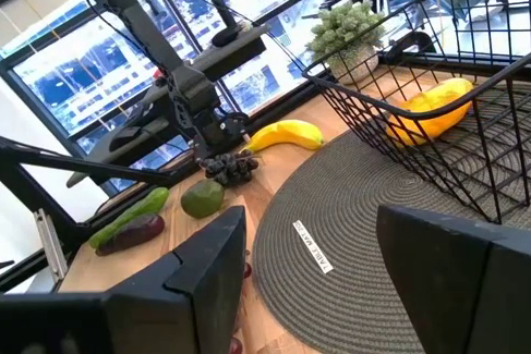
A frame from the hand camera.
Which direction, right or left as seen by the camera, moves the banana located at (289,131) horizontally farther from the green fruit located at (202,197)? right
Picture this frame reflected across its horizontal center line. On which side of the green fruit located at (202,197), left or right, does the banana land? right
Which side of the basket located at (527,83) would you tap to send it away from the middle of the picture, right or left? left
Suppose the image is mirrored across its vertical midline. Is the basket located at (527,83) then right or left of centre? left
